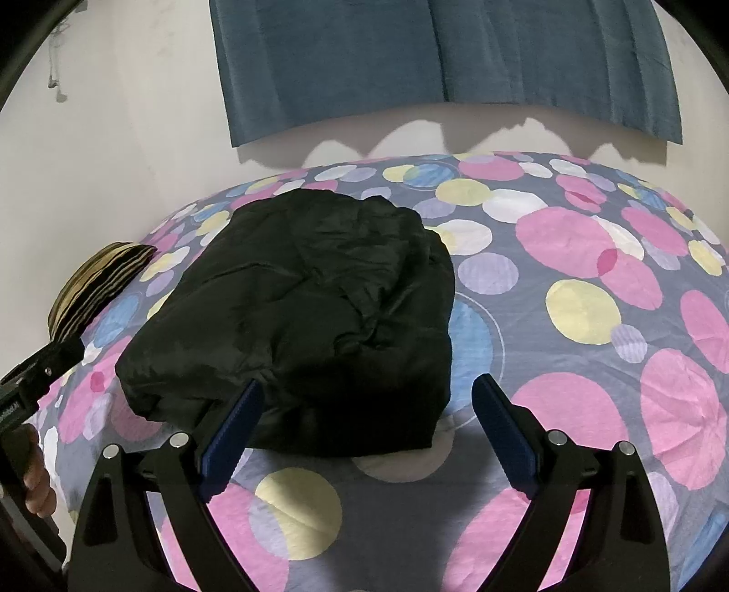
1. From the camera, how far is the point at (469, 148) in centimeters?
68.1 centimeters
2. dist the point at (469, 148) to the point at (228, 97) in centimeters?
75.3 centimeters
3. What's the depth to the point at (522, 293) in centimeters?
26.4 centimeters
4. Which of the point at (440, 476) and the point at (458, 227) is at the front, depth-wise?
the point at (440, 476)
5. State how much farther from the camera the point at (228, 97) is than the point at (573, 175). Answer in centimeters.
14.8 centimeters
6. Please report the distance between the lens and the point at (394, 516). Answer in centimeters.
13.9 centimeters
